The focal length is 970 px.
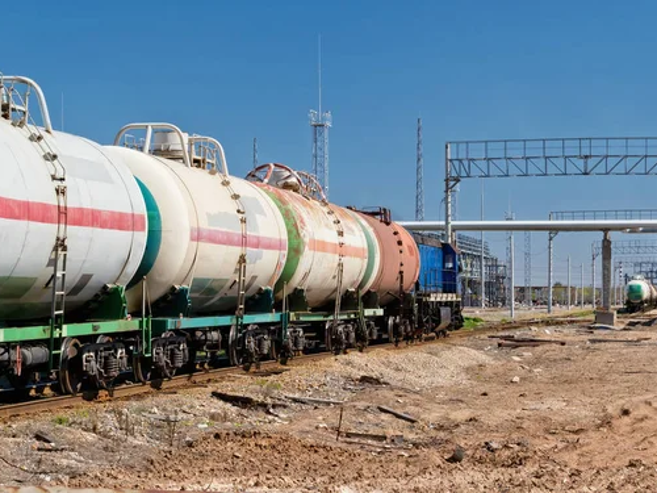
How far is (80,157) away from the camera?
13562 mm

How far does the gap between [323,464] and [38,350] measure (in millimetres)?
4773

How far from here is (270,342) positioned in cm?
2020

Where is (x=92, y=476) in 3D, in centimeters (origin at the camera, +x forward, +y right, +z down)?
(910, -219, 214)

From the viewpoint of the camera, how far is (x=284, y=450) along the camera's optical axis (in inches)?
427

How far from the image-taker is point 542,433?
1320cm

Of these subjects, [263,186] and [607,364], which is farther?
[607,364]

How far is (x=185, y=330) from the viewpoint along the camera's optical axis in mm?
17391

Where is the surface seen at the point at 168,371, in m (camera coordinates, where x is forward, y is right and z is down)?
(16.42, -2.68, 2.10)

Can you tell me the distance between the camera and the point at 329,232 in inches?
890

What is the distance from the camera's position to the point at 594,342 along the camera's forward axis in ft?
111

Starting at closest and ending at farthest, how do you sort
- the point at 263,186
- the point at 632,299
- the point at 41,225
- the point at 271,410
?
the point at 41,225, the point at 271,410, the point at 263,186, the point at 632,299

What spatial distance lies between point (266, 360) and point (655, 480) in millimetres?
12616

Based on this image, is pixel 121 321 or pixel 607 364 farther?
pixel 607 364

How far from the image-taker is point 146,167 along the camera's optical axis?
52.0 ft

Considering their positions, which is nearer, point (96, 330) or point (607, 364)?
point (96, 330)

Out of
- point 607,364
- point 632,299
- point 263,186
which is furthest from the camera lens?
point 632,299

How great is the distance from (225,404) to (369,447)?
3.48 m

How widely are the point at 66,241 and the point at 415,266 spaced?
19200 millimetres

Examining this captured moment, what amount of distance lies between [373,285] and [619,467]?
54.0ft

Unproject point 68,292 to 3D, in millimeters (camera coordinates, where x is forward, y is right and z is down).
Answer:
(13479, -3570, 633)

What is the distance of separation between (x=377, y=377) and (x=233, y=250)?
428 cm

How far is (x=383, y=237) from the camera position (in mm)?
27368
